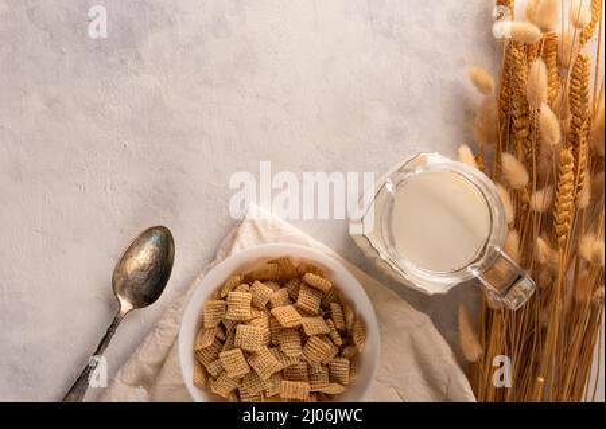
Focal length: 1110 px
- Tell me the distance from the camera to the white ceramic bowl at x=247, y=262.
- Maybe 33.1 inches.
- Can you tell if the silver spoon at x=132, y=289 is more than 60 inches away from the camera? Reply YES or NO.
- NO
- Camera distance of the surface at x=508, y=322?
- That's 33.3 inches.
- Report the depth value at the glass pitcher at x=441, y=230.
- Its depth is about 31.2 inches.
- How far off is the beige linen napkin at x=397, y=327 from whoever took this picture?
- Its depth is about 34.2 inches.
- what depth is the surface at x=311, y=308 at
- Roughly 32.9 inches.
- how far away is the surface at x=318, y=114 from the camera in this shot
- The camera is 34.8 inches from the surface at x=318, y=114.
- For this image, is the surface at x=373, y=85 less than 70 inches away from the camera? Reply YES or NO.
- YES
